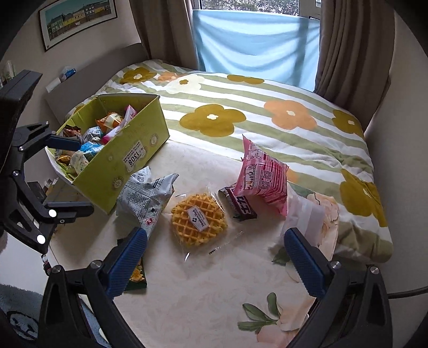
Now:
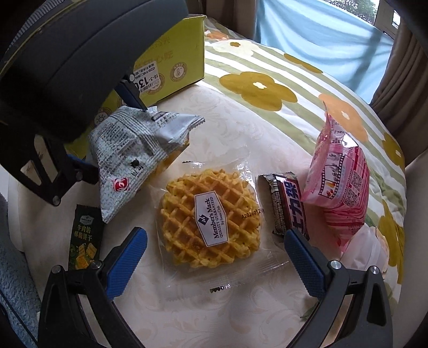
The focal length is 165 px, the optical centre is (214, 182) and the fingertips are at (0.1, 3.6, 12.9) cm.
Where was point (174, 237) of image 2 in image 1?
[183, 232]
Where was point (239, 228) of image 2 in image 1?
[212, 218]
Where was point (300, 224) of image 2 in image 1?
[246, 208]
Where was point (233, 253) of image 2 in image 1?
[214, 231]
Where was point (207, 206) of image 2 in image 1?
[194, 213]
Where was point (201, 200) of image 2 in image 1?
[190, 211]
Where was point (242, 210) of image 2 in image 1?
[211, 209]
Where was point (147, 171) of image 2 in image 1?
[159, 211]
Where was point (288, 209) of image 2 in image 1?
[237, 202]
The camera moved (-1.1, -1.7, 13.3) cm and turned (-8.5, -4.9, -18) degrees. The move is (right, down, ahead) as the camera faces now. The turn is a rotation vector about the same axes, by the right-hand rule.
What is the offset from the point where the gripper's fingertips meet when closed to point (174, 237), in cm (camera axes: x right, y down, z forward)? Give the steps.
Same point in image 1: (183, 232)
Lens distortion: small
Without the rotation = (183, 232) rotated by (8.5, 4.9, 18) degrees = (188, 197)
Shift in y = 197 − 237 = -40 px
Pixels from centre = 197 − 182 = 15 px
Depth = (focal length × move down − pixels from centre × move ahead) / shift = (165 × (-1.7) − 15 × 13.3) / (-40) = (-280.5 − 199.5) / (-40) = -480 / (-40) = 12.0 cm
Right of the camera ≈ -3.1 cm
Down from the camera ≈ 4.2 cm
From the fingertips = (right, down, depth) − fingertips = (-3.1, 4.2, 12.0) − (0.1, 3.6, 12.9) = (-3.2, 0.6, -0.9) cm
If I closed now, would that point be between the fingertips? maybe
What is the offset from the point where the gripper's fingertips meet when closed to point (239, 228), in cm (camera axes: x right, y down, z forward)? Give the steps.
Same point in image 1: (212, 218)
Lens distortion: small
Without the rotation = (212, 218) rotated by (8.5, 4.9, 18) degrees = (219, 193)
Shift in y = 193 − 228 = -35 px
Pixels from centre = 193 − 182 = 11 px
Depth = (focal length × move down − pixels from centre × move ahead) / shift = (165 × (-1.7) − 11 × 13.3) / (-35) = (-280.5 − 146.3) / (-35) = -426.8 / (-35) = 12.2 cm
Right of the camera = (x − centre x) × depth / focal length = (239 − 214) × 12.2 / 165 = 1.8 cm
Down from the camera = (y − centre y) × depth / focal length = (228 − 182) × 12.2 / 165 = 3.4 cm
From the fingertips = (right, down, depth) − fingertips = (1.8, 3.4, 12.2) − (0.1, 3.6, 12.9) = (1.7, -0.2, -0.7) cm
If I closed now, would that point be between the fingertips? yes
